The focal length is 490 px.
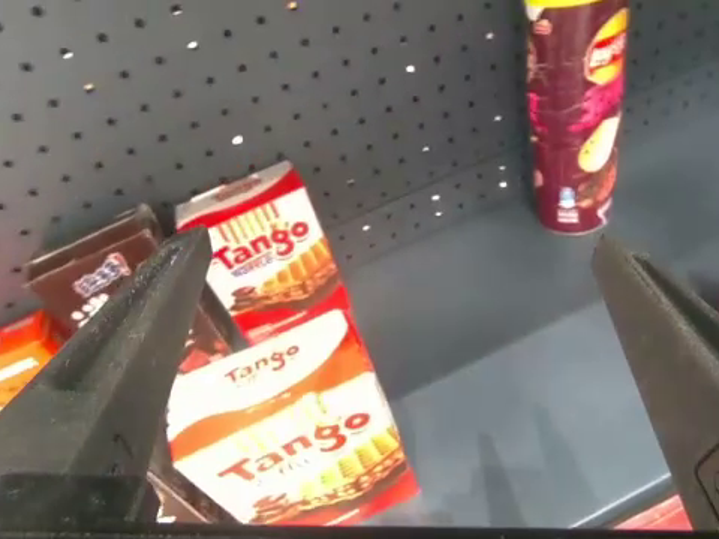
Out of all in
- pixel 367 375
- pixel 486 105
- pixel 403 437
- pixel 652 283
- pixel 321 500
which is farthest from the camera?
pixel 486 105

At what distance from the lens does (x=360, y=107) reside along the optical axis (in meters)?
0.401

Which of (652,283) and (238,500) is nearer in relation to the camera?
(652,283)

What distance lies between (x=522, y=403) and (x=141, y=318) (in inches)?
12.25

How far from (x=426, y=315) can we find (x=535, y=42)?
0.729ft

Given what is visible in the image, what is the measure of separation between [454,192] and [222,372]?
0.313 meters

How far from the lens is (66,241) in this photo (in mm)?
370

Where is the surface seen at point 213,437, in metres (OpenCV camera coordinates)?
(-0.063, 0.073, 0.214)

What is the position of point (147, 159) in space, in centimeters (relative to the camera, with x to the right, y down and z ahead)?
(-15.5, -8.0, 36.5)

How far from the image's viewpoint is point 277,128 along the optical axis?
388 millimetres

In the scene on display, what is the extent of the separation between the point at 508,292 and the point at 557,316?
46 mm

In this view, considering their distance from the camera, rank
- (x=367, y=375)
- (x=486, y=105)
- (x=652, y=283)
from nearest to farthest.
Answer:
1. (x=652, y=283)
2. (x=367, y=375)
3. (x=486, y=105)

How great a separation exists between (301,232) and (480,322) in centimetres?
16.0

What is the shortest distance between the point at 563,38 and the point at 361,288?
0.840 feet

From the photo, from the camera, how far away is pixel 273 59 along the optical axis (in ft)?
1.176

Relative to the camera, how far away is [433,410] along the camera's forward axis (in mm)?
355

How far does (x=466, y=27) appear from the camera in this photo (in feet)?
1.296

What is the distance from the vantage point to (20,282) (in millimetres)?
379

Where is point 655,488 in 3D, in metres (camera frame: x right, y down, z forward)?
(0.173, 0.128, 0.287)

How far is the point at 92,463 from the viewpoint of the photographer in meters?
0.067

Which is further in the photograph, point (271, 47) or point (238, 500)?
point (271, 47)

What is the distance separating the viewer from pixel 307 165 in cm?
41.4

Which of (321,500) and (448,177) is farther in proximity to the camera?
(448,177)
